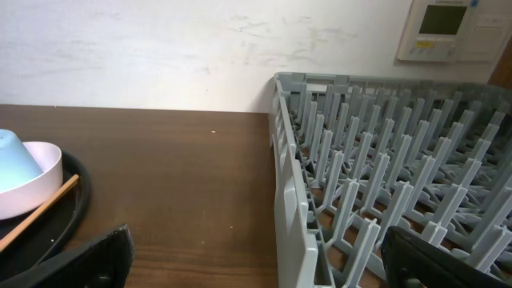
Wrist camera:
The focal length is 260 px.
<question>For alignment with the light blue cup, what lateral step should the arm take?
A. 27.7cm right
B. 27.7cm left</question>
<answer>B</answer>
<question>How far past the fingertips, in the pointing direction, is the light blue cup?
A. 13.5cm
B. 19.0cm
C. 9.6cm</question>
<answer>B</answer>
